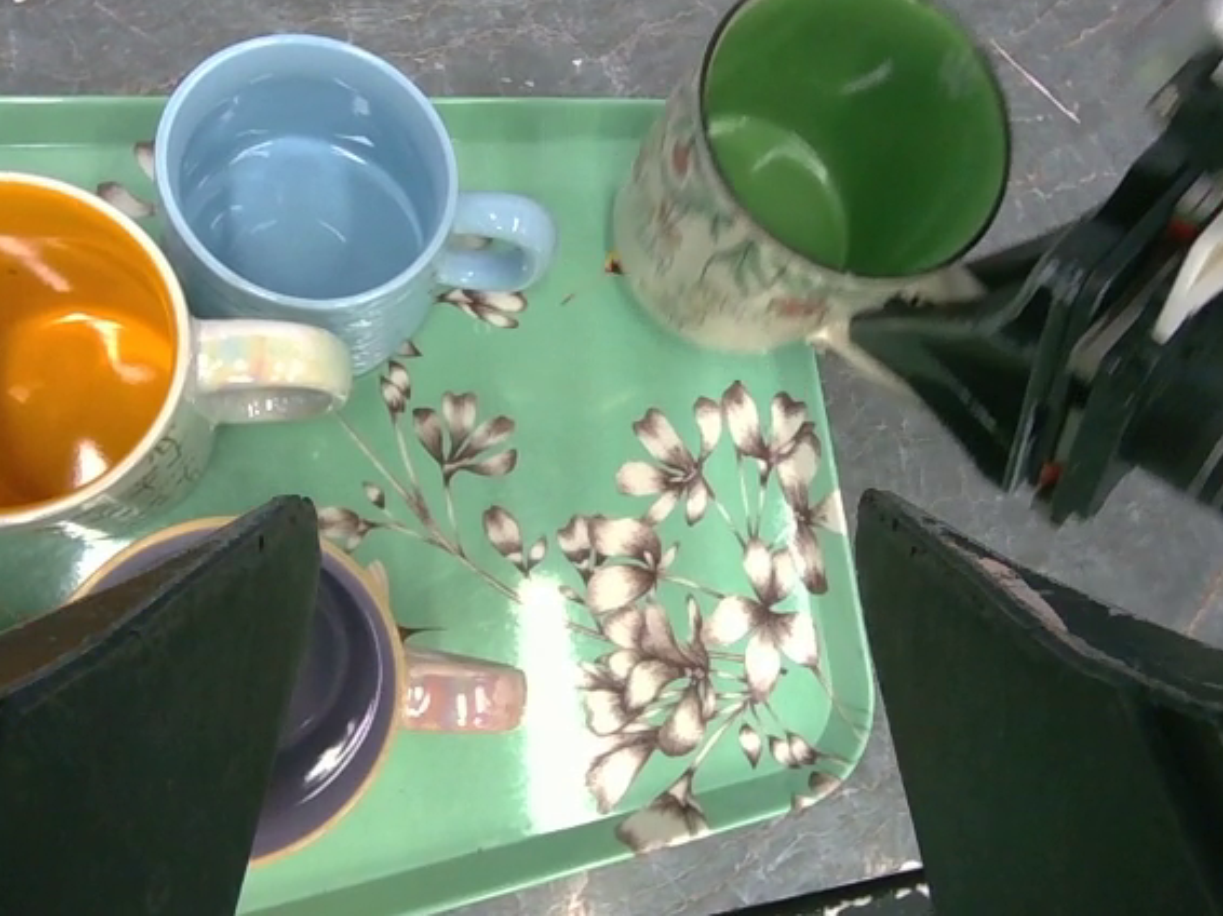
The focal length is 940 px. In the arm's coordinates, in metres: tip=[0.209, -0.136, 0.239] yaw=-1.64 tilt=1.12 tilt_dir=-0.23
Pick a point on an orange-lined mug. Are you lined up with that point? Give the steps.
Orange-lined mug: at (3, 381)
Spot straight below the gripper: (401, 569)
Error right in the image ≈ -0.138 m
Error up in the image ≈ 0.062 m
Image right, in the arm's axes = (cos(yaw), sin(yaw)) = (cos(-1.64), sin(-1.64)) = (-0.069, -0.998)
Image up, in the arm's axes = (-sin(yaw), cos(yaw)) = (0.998, -0.069)
Move = error right × image right + error up × image up = -0.138 × (-0.069, -0.998) + 0.062 × (0.998, -0.069) = (0.071, 0.133) m
Goal = tip + move = (0.209, -0.136) + (0.071, 0.133) = (0.280, -0.003) m
Length of the move = √(0.071² + 0.133²) = 0.151 m
Lined up (within 0.02 m)? 0.151 ≥ 0.02, so no
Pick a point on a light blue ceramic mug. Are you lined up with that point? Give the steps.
Light blue ceramic mug: at (327, 225)
Spot straight below the gripper: (401, 569)
Error right in the image ≈ -0.034 m
Error up in the image ≈ 0.133 m
Image right, in the arm's axes = (cos(yaw), sin(yaw)) = (cos(-1.64), sin(-1.64)) = (-0.069, -0.998)
Image up, in the arm's axes = (-sin(yaw), cos(yaw)) = (0.998, -0.069)
Move = error right × image right + error up × image up = -0.034 × (-0.069, -0.998) + 0.133 × (0.998, -0.069) = (0.135, 0.025) m
Goal = tip + move = (0.209, -0.136) + (0.135, 0.025) = (0.344, -0.111) m
Length of the move = √(0.135² + 0.025²) = 0.137 m
Lined up (within 0.02 m)? 0.137 ≥ 0.02, so no
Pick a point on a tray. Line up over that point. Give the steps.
Tray: at (683, 644)
Spot straight below the gripper: (401, 569)
Error right in the image ≈ 0.118 m
Error up in the image ≈ -0.031 m
Image right, in the arm's axes = (cos(yaw), sin(yaw)) = (cos(-1.64), sin(-1.64)) = (-0.069, -0.998)
Image up, in the arm's axes = (-sin(yaw), cos(yaw)) = (0.998, -0.069)
Move = error right × image right + error up × image up = 0.118 × (-0.069, -0.998) + (-0.031) × (0.998, -0.069) = (-0.039, -0.116) m
Goal = tip + move = (0.209, -0.136) + (-0.039, -0.116) = (0.170, -0.252) m
Length of the move = √((-0.039)² + (-0.116)²) = 0.122 m
Lined up already (within 0.02 m)? 0.122 ≥ 0.02, so no
